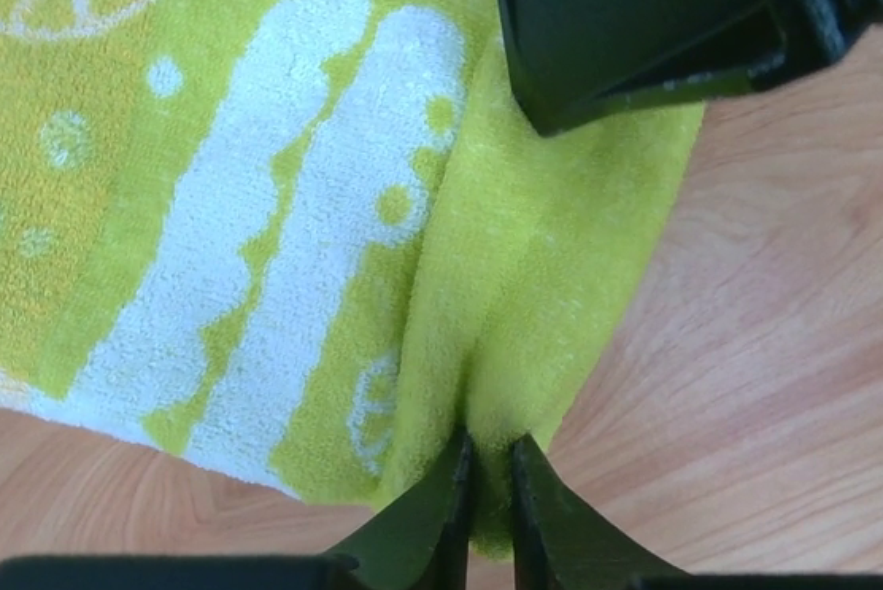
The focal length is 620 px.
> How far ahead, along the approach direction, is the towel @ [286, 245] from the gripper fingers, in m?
0.027 meters
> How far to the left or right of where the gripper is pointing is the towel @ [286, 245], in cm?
left by 4.5 centimeters
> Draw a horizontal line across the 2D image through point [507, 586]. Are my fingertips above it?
yes
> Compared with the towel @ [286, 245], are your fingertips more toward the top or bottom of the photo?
bottom
